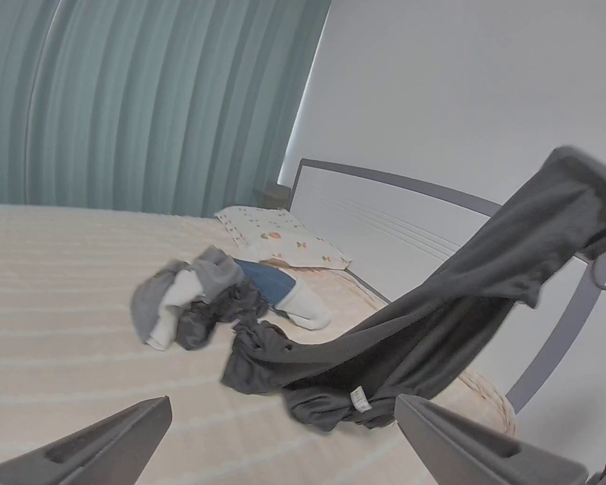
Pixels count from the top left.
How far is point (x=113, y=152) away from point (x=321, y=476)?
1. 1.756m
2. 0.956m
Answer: 1.
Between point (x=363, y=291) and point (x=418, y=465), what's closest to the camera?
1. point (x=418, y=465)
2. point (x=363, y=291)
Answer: 1.
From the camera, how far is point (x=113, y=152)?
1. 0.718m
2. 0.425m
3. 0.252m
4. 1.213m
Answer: 4.
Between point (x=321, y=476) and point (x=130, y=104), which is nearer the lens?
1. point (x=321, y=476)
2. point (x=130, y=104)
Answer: 1.
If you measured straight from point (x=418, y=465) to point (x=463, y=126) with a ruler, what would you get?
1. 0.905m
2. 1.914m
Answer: 1.
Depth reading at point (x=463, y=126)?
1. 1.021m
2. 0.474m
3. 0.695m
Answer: 3.
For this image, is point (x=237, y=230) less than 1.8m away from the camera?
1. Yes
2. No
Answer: 1.
